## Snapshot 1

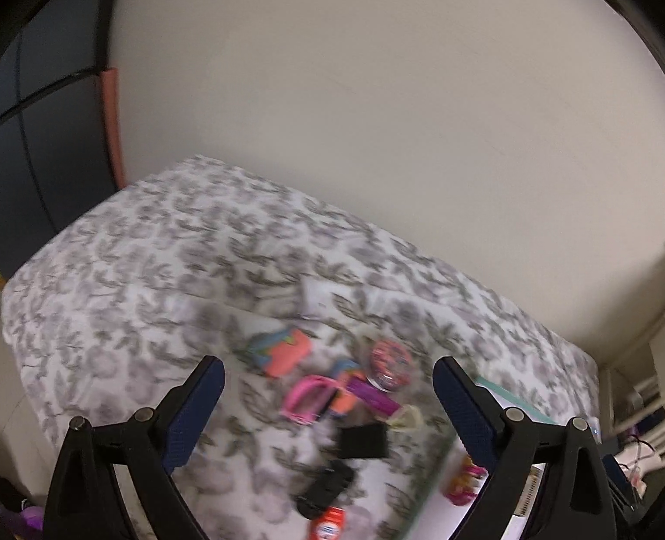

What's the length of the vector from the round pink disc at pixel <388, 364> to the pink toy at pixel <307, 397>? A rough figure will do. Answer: I'd say 4 inches.
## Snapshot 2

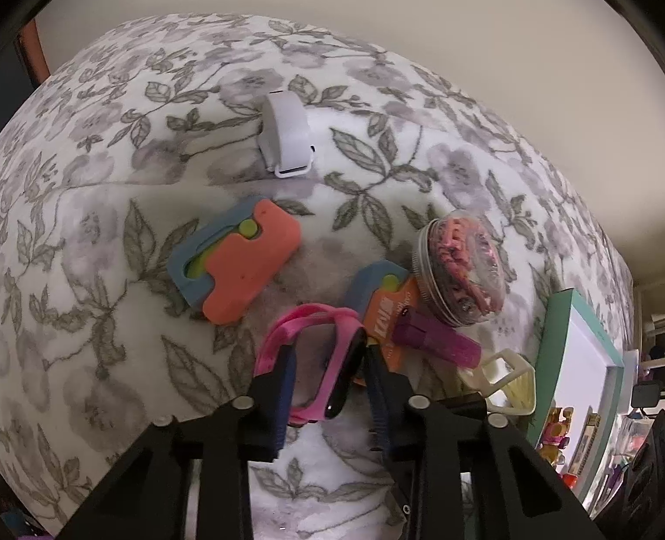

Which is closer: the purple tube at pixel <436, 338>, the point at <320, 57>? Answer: That's the purple tube at pixel <436, 338>.
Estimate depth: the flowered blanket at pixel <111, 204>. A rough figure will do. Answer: I'd estimate 5 inches.
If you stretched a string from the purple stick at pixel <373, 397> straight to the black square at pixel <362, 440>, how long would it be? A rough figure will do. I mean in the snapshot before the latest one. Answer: Estimated: 2 inches.
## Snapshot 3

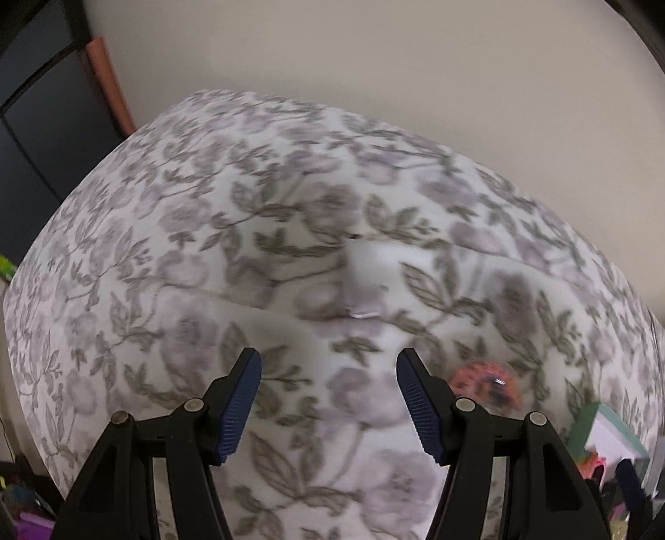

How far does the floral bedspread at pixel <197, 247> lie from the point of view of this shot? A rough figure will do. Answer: It's 10 inches away.
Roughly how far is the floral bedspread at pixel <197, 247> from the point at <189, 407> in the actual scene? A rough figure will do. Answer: 8 inches
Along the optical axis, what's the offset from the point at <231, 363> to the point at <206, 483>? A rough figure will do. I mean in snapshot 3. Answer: Depth difference is -6 inches.
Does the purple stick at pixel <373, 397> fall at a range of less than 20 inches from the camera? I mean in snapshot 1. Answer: yes
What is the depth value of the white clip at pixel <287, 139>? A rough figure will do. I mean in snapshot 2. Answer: Estimated at 5 inches.
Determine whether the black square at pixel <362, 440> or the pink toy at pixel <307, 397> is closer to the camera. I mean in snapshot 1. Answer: The black square sits closer.
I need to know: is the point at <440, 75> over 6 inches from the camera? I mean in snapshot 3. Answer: yes
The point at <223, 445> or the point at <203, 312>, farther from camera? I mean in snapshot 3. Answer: The point at <203, 312> is the more distant one.
